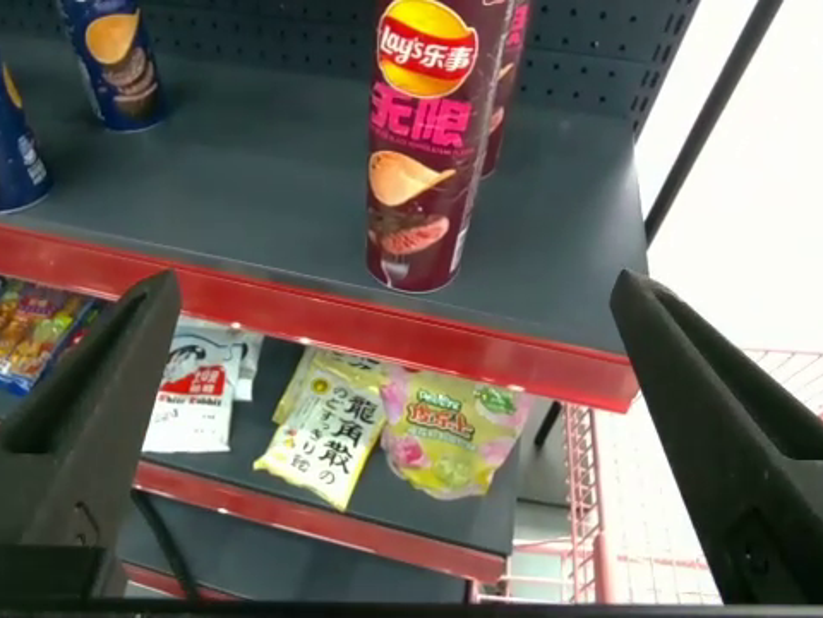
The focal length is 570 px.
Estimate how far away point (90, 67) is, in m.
0.468
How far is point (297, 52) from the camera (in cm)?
58.3
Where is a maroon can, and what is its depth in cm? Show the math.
Position in the image: (429, 146)
Edge pixels: (369, 139), (490, 149)
Apparent size = √((490 - 369)² + (149 - 139)²) = 121 px
Physical size ≈ 6.6 cm
Depth = focal length × physical size / apparent size = 570 × 6.6 / 121 = 31.1 cm
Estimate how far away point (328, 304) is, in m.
0.381
